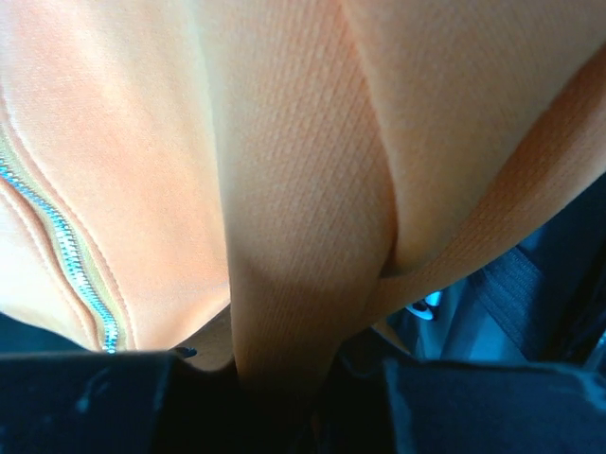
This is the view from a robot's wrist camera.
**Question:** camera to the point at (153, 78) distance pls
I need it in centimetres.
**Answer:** Around 12.6 cm.

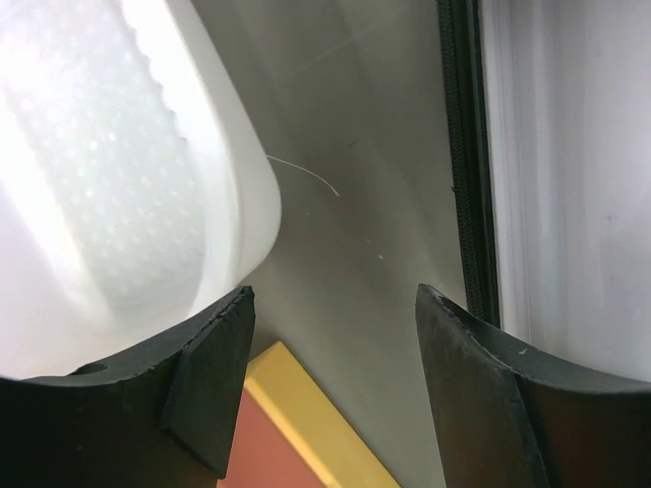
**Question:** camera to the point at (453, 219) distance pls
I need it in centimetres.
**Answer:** Around 28.1 cm.

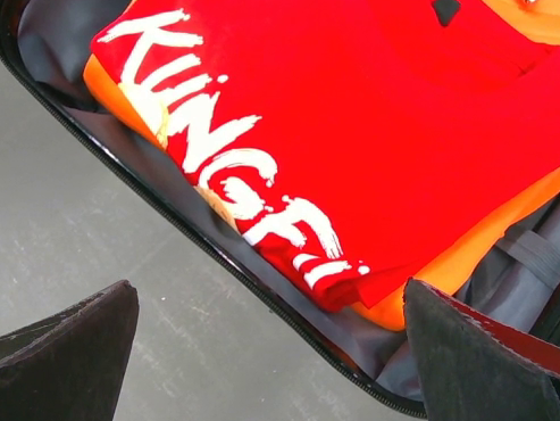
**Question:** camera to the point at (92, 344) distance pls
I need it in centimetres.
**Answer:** Around 11.1 cm.

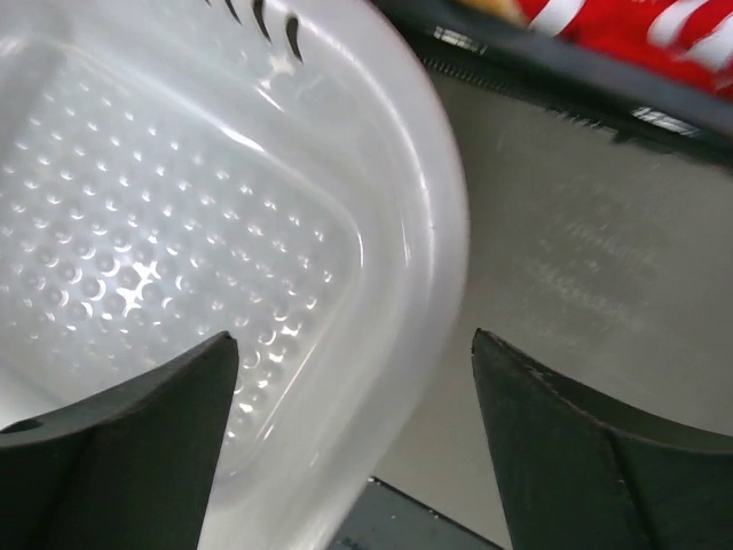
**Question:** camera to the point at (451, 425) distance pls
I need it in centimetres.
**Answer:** Around 29.1 cm.

